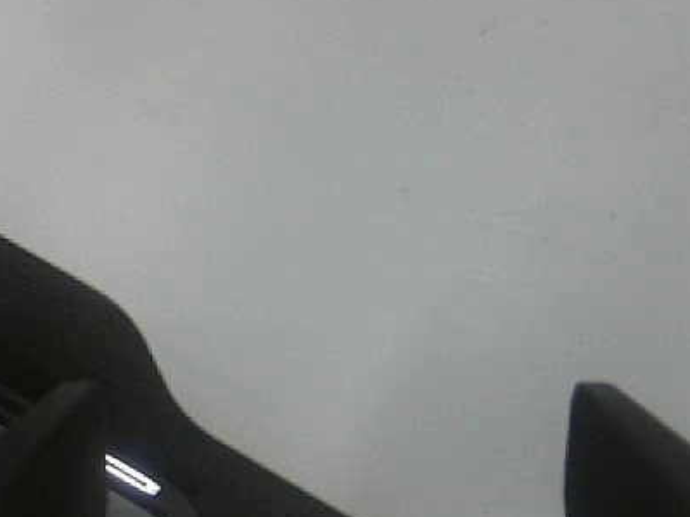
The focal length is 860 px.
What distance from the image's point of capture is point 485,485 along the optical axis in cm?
32.6

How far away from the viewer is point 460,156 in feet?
1.110

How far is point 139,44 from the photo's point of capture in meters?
0.337

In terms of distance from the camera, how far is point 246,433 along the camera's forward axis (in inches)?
12.93

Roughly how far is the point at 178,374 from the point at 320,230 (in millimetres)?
77

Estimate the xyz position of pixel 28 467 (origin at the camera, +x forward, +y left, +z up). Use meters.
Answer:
(0.091, 0.033, -0.022)

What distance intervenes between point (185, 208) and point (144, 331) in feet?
0.162

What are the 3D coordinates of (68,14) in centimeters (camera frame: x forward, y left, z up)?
(33.7, 10.9, 9.6)

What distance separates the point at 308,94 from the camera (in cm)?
33.9

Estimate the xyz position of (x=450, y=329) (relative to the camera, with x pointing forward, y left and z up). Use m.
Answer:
(0.332, -0.040, -0.027)

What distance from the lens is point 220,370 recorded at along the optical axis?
0.330m

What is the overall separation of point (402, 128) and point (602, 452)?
0.788ft

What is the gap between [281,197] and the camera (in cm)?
33.6

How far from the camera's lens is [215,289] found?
0.332 m

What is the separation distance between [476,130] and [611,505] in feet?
0.804

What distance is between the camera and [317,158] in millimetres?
337

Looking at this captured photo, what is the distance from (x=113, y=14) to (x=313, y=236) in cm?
11.8
